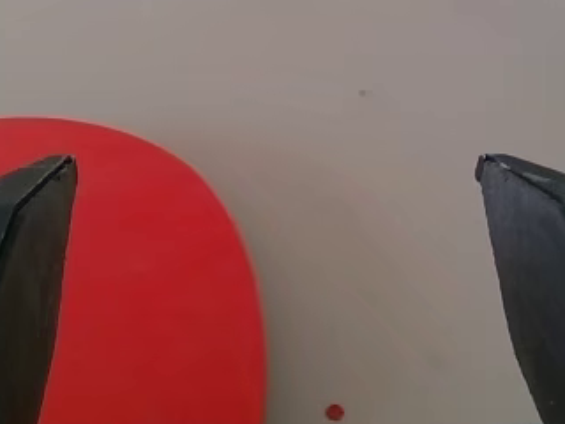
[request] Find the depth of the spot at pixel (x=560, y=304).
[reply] Approximately 97 mm.
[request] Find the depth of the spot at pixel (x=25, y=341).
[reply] Approximately 89 mm.
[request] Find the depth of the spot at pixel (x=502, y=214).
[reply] Approximately 117 mm.
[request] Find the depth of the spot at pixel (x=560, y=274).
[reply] Approximately 97 mm.
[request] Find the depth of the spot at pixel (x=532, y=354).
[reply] Approximately 106 mm.
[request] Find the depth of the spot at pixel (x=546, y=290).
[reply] Approximately 101 mm.
